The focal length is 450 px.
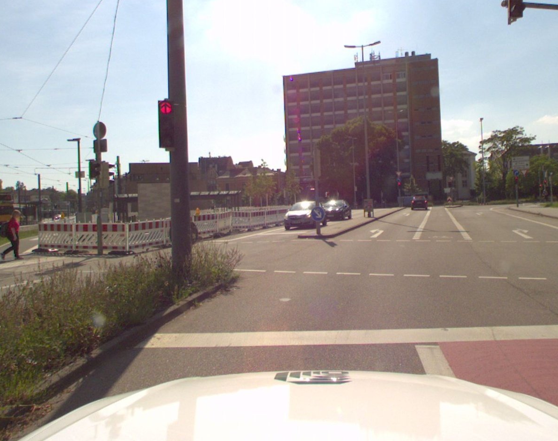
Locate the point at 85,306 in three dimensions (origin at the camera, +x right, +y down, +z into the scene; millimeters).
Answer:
(-1913, 835, 4692)

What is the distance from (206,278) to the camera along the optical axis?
7.64 meters

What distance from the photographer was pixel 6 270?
42.2 feet

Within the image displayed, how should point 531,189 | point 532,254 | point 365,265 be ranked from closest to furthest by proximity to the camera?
1. point 365,265
2. point 532,254
3. point 531,189

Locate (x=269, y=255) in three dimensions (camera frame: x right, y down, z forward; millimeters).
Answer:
(-231, 948, 12748)

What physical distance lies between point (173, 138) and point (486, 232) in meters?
14.4

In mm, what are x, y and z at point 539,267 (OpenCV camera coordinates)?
(5500, 968, 9310)

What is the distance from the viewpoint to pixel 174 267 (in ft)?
25.7

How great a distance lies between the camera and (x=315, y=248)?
14.2 m

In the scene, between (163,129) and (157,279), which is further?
(163,129)

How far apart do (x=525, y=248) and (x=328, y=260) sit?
5.91 meters

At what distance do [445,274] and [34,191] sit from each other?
6956 centimetres

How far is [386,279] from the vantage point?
8.55 m

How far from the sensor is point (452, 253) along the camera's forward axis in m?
12.0

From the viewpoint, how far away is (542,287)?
7.27 metres

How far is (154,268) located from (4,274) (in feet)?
23.5

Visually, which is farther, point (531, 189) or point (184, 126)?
point (531, 189)

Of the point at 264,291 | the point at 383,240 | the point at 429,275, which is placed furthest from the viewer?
the point at 383,240

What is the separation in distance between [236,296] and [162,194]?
19897mm

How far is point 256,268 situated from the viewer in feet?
33.7

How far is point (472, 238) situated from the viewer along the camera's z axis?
15.7m

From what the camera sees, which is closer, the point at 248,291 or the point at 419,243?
the point at 248,291

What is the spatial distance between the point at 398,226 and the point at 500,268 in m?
13.9
